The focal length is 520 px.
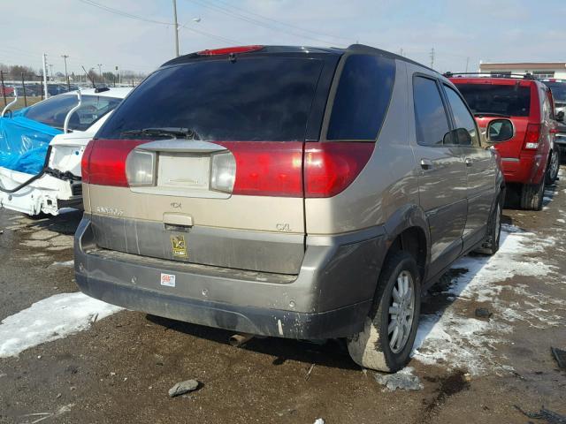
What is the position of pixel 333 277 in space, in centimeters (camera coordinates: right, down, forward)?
(24, 31, 247)

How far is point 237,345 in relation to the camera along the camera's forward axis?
132 inches

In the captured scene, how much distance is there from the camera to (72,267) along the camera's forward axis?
5129 millimetres

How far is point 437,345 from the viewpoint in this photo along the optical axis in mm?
3578

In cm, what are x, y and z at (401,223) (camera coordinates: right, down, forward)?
(67, 7, 294)

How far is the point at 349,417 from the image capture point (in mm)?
2754

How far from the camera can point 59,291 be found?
4457 millimetres

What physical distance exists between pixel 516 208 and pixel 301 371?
6788mm

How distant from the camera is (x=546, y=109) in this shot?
27.3 ft

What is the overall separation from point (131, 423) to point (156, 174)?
131 cm

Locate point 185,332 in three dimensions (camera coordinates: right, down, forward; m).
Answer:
(-0.71, 0.87, 3.75)

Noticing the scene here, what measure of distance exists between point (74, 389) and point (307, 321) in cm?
150

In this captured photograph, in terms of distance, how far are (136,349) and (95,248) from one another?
807 millimetres

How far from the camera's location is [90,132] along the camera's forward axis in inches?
223

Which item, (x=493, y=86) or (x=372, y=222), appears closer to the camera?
(x=372, y=222)

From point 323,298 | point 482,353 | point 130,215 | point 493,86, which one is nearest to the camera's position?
point 323,298

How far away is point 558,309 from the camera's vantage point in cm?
434

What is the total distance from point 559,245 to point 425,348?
3816 mm

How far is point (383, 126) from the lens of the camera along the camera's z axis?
9.58 feet

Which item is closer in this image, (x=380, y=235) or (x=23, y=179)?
(x=380, y=235)

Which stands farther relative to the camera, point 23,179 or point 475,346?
point 23,179

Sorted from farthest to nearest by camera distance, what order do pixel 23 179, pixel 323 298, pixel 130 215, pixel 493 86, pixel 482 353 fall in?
pixel 493 86, pixel 23 179, pixel 482 353, pixel 130 215, pixel 323 298

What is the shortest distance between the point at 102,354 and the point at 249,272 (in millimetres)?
1443
